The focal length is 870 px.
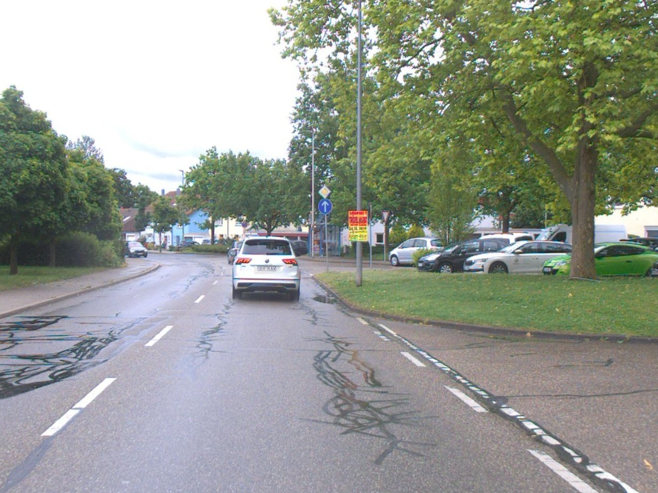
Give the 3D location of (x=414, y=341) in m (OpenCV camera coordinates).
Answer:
(1.38, 1.47, 14.15)

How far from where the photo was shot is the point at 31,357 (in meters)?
11.9

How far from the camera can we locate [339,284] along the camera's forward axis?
1076 inches

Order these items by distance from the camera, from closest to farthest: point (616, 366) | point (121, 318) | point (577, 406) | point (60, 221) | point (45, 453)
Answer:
point (45, 453) → point (577, 406) → point (616, 366) → point (121, 318) → point (60, 221)

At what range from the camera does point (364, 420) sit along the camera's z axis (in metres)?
7.81

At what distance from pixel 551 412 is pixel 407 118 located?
20398mm

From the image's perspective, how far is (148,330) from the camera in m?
15.1

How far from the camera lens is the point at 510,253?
3237 centimetres

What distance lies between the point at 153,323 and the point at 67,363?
5.12 m

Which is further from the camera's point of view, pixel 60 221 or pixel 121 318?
pixel 60 221

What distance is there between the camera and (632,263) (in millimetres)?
30015

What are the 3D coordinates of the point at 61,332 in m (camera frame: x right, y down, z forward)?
(-4.68, 1.43, 14.97)

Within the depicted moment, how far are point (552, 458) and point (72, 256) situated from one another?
127 ft

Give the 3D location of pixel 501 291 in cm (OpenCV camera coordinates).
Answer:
(390, 95, 1990)

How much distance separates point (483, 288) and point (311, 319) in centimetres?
527

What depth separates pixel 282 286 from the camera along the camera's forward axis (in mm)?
22134

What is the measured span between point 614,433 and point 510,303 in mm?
10526

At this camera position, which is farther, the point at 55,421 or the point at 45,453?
the point at 55,421

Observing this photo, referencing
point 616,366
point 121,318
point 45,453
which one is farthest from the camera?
point 121,318

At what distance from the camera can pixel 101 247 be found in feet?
144

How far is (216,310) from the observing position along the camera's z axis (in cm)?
1922

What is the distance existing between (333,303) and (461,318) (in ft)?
20.0

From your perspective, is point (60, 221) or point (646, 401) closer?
point (646, 401)
